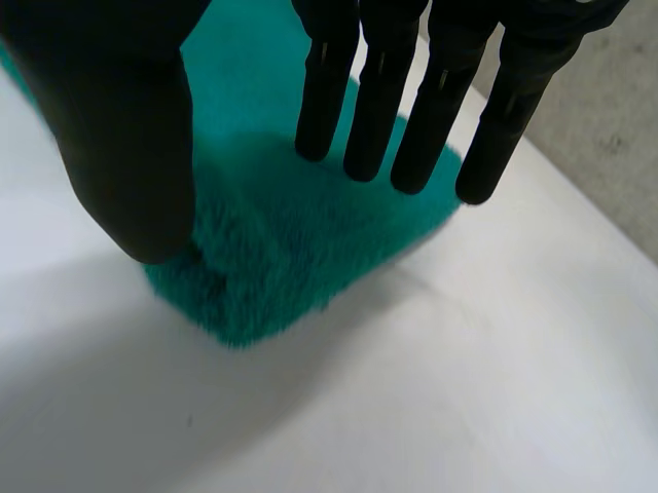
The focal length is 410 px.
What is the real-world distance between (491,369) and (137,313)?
0.559ft

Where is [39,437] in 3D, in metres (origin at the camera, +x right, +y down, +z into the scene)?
(-0.078, 0.053, 0.109)

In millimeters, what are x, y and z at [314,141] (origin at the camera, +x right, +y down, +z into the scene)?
(-5, -41, 164)

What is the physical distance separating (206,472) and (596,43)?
0.683m

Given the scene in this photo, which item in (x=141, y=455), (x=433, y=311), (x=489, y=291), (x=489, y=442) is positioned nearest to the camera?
(x=141, y=455)

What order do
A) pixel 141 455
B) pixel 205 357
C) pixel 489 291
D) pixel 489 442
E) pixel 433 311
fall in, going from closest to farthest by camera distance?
pixel 141 455
pixel 205 357
pixel 489 442
pixel 433 311
pixel 489 291

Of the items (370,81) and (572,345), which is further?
(572,345)

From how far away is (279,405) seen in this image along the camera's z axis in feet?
0.456

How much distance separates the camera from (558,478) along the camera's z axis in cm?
18.3

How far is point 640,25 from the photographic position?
0.516 m

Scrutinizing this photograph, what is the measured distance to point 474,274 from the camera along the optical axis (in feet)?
0.847

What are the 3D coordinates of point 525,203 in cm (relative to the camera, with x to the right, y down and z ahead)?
(20.0, -3.9, 40.3)

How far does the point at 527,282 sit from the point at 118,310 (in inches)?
10.44

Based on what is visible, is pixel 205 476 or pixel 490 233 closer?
pixel 205 476

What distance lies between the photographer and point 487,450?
0.172 metres

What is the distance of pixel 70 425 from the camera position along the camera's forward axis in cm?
11.3

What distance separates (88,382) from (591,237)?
0.506 m

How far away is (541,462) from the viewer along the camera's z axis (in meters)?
0.183

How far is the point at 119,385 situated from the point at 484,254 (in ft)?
0.788

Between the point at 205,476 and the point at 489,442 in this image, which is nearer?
the point at 205,476

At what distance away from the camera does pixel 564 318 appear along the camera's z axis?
0.286 m

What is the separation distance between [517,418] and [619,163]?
520mm

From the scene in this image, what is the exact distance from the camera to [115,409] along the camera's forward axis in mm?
116
